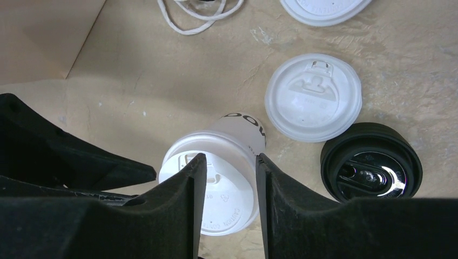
> Would tapping the white lid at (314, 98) from the right move it closer to the middle of the image?
yes
> If the white lid were slid straight up to the top edge of the photo, would it still be in the right half?
yes
